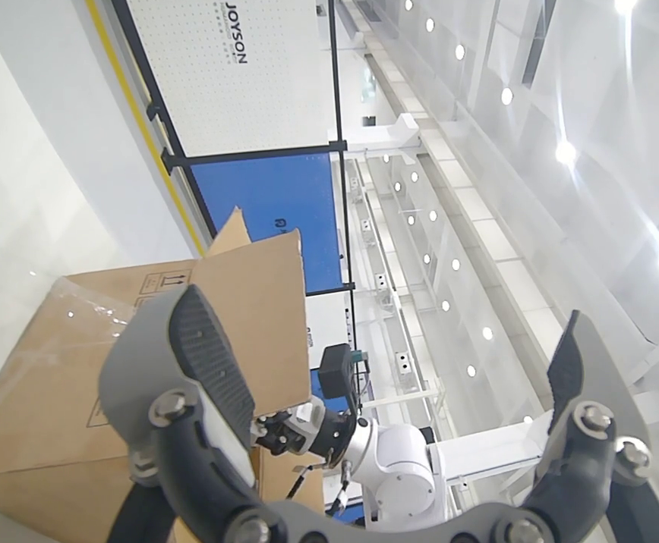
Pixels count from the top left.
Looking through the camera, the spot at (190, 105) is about 228.8 cm away.
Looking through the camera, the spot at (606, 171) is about 368.2 cm away.
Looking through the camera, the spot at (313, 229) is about 314.4 cm away.
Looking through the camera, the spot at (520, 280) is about 506.4 cm away.
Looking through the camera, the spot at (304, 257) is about 336.5 cm away.
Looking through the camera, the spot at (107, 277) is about 44.8 cm away.
